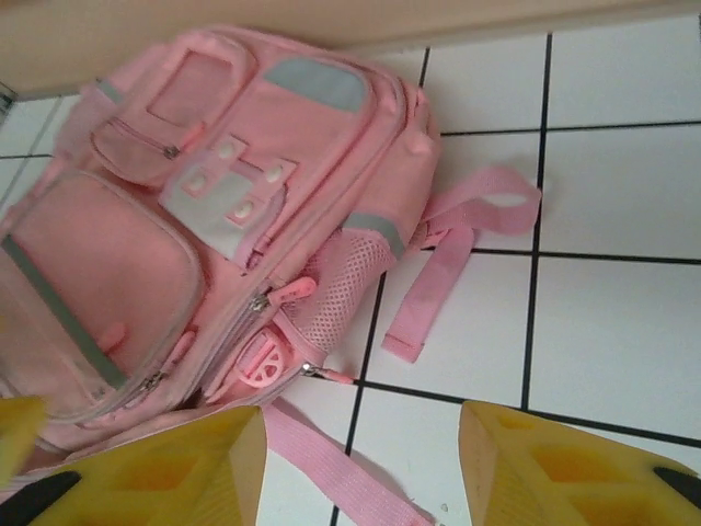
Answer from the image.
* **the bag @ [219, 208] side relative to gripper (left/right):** left
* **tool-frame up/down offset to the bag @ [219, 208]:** 3 centimetres down
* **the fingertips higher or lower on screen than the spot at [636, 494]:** higher
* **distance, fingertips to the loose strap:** 20 centimetres
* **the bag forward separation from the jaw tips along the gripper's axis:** 23 centimetres
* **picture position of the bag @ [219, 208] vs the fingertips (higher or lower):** higher
